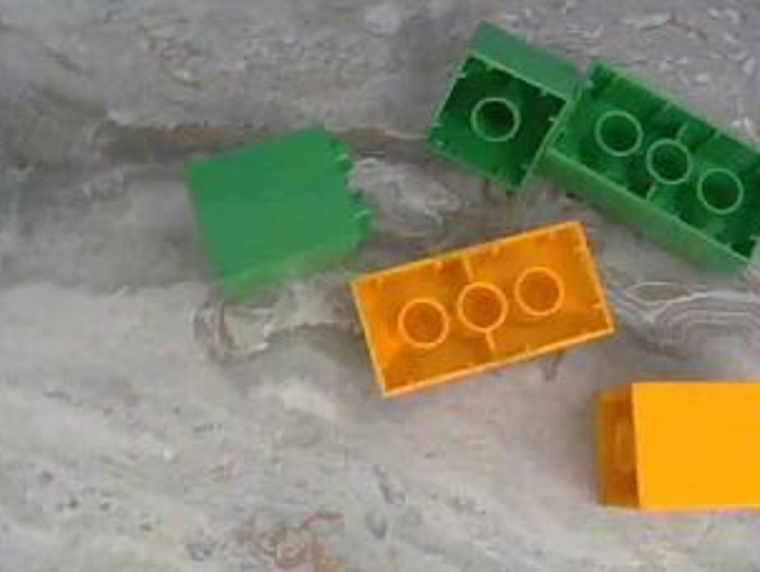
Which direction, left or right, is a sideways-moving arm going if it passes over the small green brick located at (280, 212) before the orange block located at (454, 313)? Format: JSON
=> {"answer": "right"}
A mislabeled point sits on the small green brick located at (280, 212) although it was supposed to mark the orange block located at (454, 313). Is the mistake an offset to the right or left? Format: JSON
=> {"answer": "left"}
